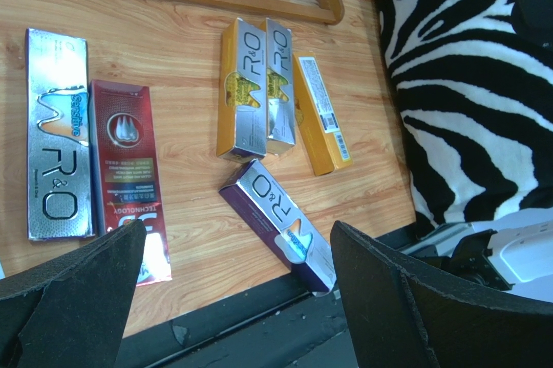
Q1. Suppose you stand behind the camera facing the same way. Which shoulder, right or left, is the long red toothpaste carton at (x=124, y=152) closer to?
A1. Left

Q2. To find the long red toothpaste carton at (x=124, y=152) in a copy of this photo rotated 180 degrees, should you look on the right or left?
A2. Right

